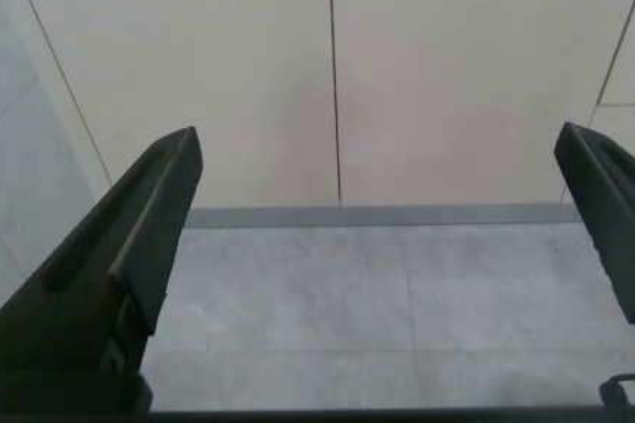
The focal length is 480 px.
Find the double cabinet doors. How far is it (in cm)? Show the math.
Pixel: (318, 25)
Endpoints: (55, 49), (613, 49)
Span in pixels = 613 - 55 = 558 px
Actual span: about 82.1 cm
Distance = focal length * actual span / span in pixels = 480 * 82.1 / 558 = 70.6 cm
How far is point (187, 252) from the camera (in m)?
0.990
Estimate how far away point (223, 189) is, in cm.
88.8
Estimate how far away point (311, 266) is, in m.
0.968
